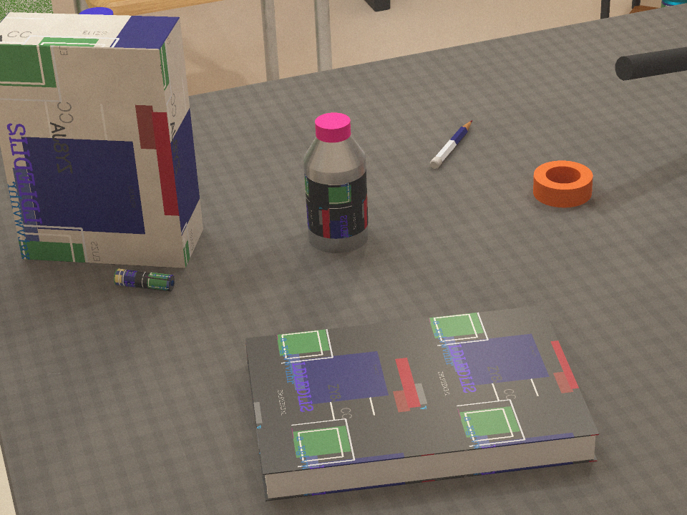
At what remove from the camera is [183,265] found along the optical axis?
4.133ft

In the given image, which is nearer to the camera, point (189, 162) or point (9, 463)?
point (9, 463)

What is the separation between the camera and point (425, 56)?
1.602 meters

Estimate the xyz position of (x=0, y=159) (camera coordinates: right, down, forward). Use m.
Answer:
(-0.341, -0.098, 1.444)

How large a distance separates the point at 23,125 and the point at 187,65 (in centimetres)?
215.0

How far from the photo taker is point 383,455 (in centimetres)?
100.5

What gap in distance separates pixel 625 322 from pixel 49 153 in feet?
1.627

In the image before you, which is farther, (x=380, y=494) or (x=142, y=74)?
(x=142, y=74)

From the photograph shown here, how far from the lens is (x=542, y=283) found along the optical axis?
4.002ft

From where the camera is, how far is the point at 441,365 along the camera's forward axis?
1089mm

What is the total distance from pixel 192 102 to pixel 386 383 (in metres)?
0.558

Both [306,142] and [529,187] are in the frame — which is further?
[306,142]

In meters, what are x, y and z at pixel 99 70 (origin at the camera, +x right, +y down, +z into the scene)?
(-0.196, -0.150, 1.168)

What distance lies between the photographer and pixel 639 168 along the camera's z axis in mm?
1376

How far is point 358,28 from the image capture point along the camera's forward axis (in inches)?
136.47

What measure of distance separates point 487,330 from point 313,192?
0.217m

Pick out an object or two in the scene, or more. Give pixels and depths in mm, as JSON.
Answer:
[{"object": "book", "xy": [414, 403], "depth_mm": 1053}]

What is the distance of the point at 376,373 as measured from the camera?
3.559 feet
